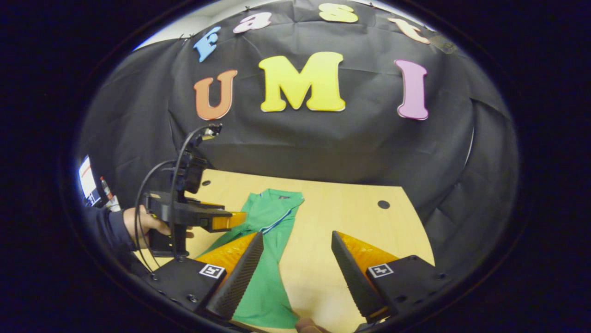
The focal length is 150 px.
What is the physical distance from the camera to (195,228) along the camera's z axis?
0.379m

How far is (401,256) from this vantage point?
10.17 inches

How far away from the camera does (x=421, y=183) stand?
557 millimetres

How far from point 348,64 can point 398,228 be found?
0.697 m

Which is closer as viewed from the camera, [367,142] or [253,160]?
[367,142]

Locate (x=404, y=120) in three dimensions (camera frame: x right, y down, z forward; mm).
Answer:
(442, -232, 450)

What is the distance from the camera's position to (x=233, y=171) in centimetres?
78.8

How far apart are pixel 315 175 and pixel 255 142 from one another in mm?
335

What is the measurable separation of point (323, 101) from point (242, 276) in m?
0.602

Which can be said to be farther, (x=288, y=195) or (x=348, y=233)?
(x=288, y=195)

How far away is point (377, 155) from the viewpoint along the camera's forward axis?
1.840ft

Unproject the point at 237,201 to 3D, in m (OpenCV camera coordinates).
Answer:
(-0.235, 0.140, 0.541)

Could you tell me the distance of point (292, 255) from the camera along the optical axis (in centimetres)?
32.1

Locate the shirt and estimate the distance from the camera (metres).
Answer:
(268, 259), 0.303 metres

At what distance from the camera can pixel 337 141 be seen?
1.885 feet

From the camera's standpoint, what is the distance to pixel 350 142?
562 mm

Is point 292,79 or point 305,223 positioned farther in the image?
point 292,79

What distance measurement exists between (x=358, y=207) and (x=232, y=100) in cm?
76.8
